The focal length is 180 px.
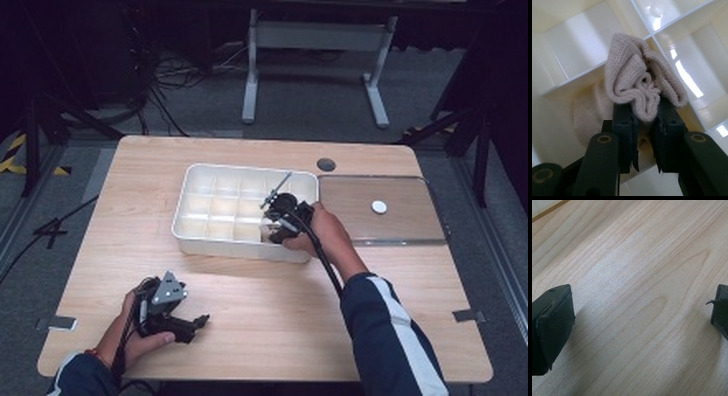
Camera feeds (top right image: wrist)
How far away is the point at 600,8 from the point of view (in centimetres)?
13.9

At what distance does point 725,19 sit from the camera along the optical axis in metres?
0.126

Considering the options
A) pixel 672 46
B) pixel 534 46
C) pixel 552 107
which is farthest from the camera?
pixel 672 46

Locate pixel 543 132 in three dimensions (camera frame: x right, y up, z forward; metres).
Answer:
(-0.036, -0.014, 0.073)

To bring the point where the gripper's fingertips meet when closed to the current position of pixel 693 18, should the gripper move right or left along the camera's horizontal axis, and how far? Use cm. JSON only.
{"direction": "right", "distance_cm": 3.2}

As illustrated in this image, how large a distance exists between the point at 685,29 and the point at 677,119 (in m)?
0.073

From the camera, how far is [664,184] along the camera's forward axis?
13.5cm

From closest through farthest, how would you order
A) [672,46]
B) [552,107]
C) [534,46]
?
[552,107]
[534,46]
[672,46]

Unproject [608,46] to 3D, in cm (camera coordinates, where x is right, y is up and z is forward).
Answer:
(-1.7, 4.1, 13.8)

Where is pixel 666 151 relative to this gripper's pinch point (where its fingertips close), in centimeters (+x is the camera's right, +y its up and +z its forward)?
(0.9, -1.5, -4.0)

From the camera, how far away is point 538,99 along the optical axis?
8.4 centimetres

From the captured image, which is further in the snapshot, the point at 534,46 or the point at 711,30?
the point at 711,30

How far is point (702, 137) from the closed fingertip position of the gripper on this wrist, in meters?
0.051

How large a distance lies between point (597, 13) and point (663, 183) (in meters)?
0.141

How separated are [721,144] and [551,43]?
153mm

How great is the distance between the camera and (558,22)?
0.134 metres

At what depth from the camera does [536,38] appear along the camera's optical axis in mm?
131

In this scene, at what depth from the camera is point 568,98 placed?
114mm

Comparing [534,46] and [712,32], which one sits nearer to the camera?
[534,46]

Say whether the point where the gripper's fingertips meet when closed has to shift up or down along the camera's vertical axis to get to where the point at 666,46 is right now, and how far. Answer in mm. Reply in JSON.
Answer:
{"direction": "up", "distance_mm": 46}

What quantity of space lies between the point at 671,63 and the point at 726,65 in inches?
1.72

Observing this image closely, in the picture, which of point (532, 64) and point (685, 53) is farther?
point (685, 53)

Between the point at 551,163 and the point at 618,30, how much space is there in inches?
4.41

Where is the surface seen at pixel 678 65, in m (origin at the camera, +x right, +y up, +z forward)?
(0.038, 0.025, 0.139)

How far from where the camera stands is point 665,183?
13.5 centimetres

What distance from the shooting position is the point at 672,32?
111 millimetres

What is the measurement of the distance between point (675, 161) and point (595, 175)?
3.8cm
